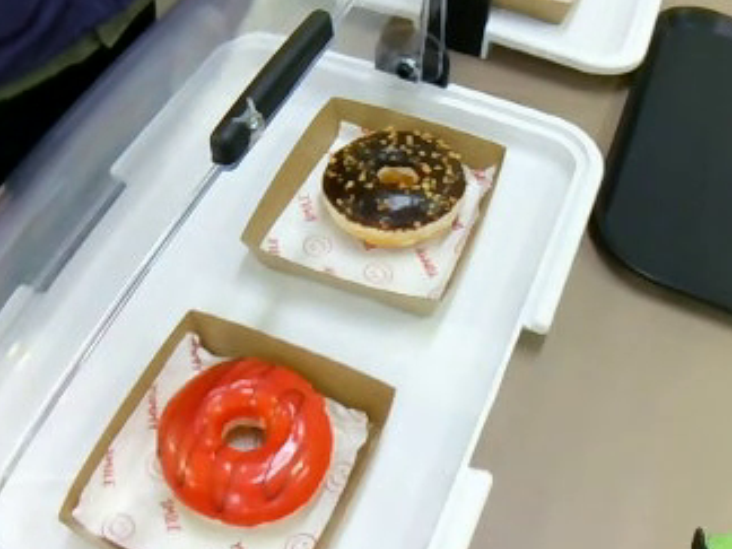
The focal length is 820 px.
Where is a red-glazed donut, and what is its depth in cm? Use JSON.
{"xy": [233, 486], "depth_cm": 39.4}
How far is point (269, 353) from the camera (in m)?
0.453
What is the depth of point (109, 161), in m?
0.325
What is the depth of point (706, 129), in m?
0.619
